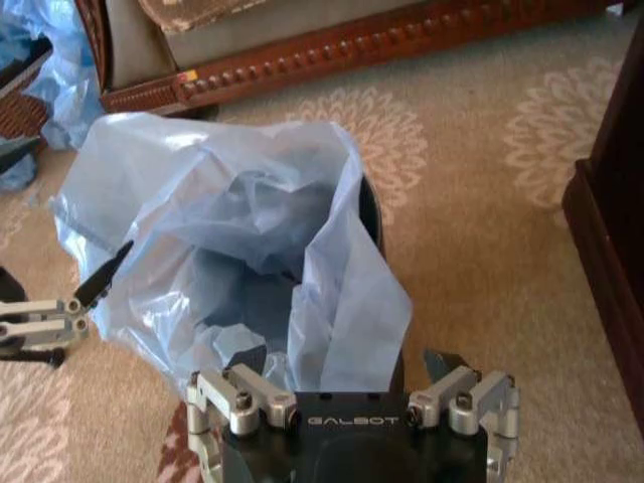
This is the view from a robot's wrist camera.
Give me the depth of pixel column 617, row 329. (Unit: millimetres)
Roughly 438 mm.

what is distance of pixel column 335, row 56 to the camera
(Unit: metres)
It's about 0.801 m away.

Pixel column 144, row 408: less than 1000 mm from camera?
Yes

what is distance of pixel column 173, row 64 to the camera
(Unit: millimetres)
It's about 871 mm away.

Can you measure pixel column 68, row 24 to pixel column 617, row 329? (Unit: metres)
Roughly 1.501 m.

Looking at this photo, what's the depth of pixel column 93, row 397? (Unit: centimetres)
Somewhere near 62.3 cm.

